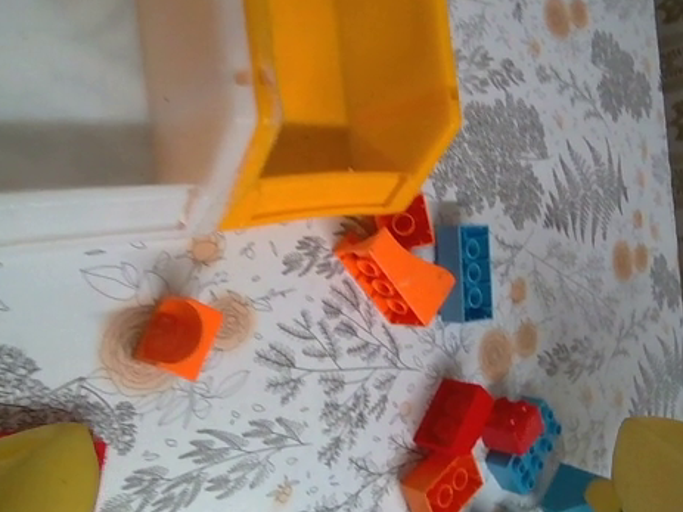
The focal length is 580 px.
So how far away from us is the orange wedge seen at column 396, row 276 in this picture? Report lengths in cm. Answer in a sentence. The orange wedge seen at column 396, row 276 is at a depth of 32.2 centimeters.
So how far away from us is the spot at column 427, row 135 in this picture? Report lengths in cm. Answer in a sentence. The spot at column 427, row 135 is at a depth of 29.8 centimeters.
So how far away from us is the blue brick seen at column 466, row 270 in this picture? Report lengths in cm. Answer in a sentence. The blue brick seen at column 466, row 270 is at a depth of 37.4 centimeters.
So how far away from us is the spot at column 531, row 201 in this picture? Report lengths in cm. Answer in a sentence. The spot at column 531, row 201 is at a depth of 46.3 centimeters.
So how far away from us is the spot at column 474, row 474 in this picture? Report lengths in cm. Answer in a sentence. The spot at column 474, row 474 is at a depth of 37.1 centimeters.
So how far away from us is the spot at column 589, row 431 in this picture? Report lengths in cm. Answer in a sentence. The spot at column 589, row 431 is at a depth of 50.3 centimeters.
